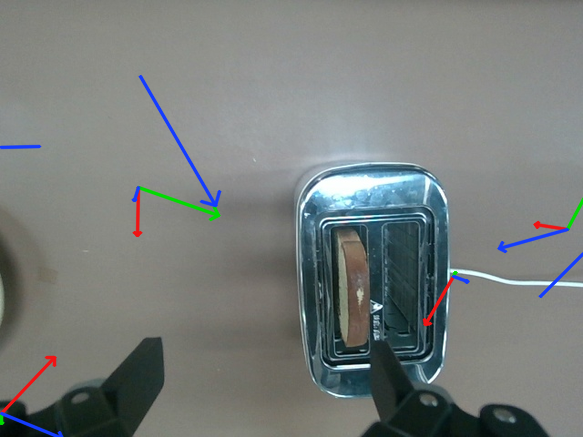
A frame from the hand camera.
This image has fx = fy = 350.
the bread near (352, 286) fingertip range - 16 centimeters
